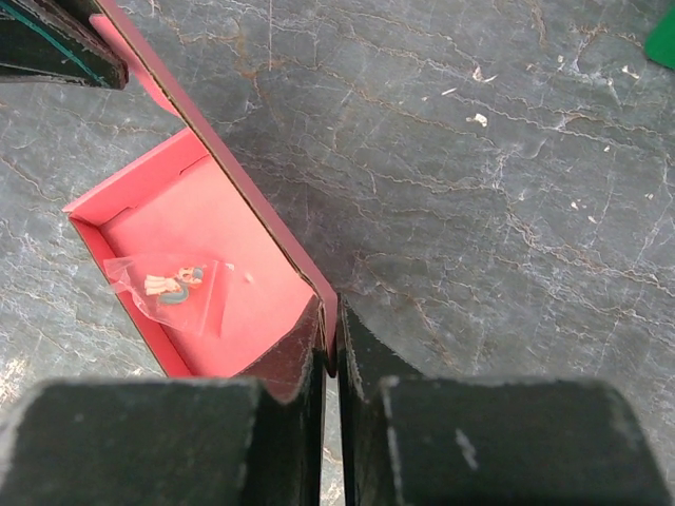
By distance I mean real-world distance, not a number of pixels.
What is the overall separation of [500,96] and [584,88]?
4.2 centimetres

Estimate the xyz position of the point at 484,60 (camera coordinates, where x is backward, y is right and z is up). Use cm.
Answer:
(-22.0, 8.0, 10.4)

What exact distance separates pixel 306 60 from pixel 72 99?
0.15 m

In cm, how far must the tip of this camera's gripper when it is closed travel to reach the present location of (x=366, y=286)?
6.9

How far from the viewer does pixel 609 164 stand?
0.669 feet

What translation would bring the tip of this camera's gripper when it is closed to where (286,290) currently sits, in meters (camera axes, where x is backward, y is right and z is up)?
(-0.069, -0.024, -0.001)

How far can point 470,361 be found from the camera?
204mm

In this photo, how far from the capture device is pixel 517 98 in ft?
0.70

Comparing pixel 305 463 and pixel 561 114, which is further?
pixel 561 114

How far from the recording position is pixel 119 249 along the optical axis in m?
0.23

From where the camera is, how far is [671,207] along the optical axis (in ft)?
0.65

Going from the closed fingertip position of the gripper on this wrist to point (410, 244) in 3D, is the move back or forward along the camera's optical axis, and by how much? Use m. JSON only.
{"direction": "forward", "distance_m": 0.066}

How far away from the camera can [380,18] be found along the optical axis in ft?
0.76

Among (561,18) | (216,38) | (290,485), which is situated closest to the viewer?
(290,485)

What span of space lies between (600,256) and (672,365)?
5.8 cm

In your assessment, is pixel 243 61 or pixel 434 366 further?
pixel 243 61

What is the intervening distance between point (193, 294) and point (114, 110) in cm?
13.3

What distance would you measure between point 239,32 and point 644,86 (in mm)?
222

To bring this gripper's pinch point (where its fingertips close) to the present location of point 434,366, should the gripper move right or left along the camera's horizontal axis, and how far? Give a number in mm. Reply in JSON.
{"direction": "right", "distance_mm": 52}

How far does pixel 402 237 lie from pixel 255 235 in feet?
0.26

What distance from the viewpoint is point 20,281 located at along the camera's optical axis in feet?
0.82

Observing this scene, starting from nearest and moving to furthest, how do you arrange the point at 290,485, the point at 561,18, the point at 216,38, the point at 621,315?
the point at 290,485 → the point at 621,315 → the point at 561,18 → the point at 216,38

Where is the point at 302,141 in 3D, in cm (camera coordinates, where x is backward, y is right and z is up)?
(-23.1, -1.9, 6.3)

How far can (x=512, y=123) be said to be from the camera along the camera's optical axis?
0.21 m

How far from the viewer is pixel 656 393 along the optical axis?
0.19 metres

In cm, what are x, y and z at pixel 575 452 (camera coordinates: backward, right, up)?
(-3.1, 1.8, -1.5)

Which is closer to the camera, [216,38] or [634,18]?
[634,18]
